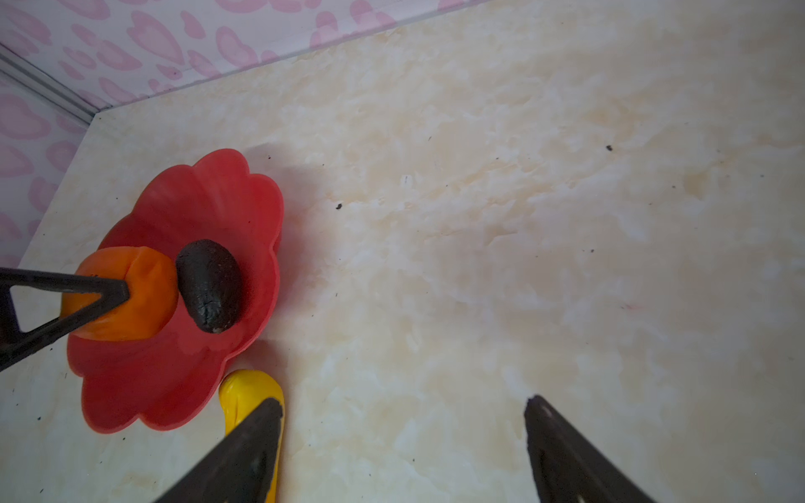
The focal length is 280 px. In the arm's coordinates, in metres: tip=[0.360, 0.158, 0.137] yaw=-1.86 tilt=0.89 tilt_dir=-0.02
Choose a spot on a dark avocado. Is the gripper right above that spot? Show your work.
Dark avocado: at (211, 285)
Where the gripper would land: (452, 390)
Gap right in the picture ≈ -0.205 m
Gap up in the picture ≈ 0.082 m
Picture right, in the arm's axes = (cos(yaw), sin(yaw)) = (cos(-1.86), sin(-1.86)) = (-0.285, -0.958)
Picture up, in the arm's axes = (-sin(yaw), cos(yaw)) = (0.958, -0.285)
Move = gap right × picture right + gap up × picture up = -0.205 × (-0.285, -0.958) + 0.082 × (0.958, -0.285) = (0.137, 0.173) m
New position = tip + move = (0.360, 0.158) + (0.137, 0.173) = (0.497, 0.331) m
Length of the move = √(0.137² + 0.173²) = 0.221 m
Lined up (within 0.02 m)? 0.221 ≥ 0.02, so no
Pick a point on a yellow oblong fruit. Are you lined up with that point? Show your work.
Yellow oblong fruit: at (248, 388)
Where the gripper would land: (452, 390)
Gap right in the picture ≈ -0.150 m
Gap up in the picture ≈ 0.002 m
Picture right, in the arm's axes = (cos(yaw), sin(yaw)) = (cos(-1.86), sin(-1.86)) = (-0.285, -0.958)
Picture up, in the arm's axes = (-sin(yaw), cos(yaw)) = (0.958, -0.285)
Move = gap right × picture right + gap up × picture up = -0.150 × (-0.285, -0.958) + 0.002 × (0.958, -0.285) = (0.045, 0.143) m
New position = tip + move = (0.360, 0.158) + (0.045, 0.143) = (0.405, 0.301) m
Length of the move = √(0.045² + 0.143²) = 0.150 m
Lined up (within 0.02 m)? 0.150 ≥ 0.02, so no
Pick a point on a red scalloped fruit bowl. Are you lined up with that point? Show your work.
Red scalloped fruit bowl: at (209, 196)
Where the gripper would land: (452, 390)
Gap right in the picture ≈ -0.256 m
Gap up in the picture ≈ 0.188 m
Picture right, in the arm's axes = (cos(yaw), sin(yaw)) = (cos(-1.86), sin(-1.86)) = (-0.285, -0.958)
Picture up, in the arm's axes = (-sin(yaw), cos(yaw)) = (0.958, -0.285)
Move = gap right × picture right + gap up × picture up = -0.256 × (-0.285, -0.958) + 0.188 × (0.958, -0.285) = (0.253, 0.192) m
New position = tip + move = (0.360, 0.158) + (0.253, 0.192) = (0.613, 0.350) m
Length of the move = √(0.253² + 0.192²) = 0.318 m
Lined up (within 0.02 m)? 0.318 ≥ 0.02, so no
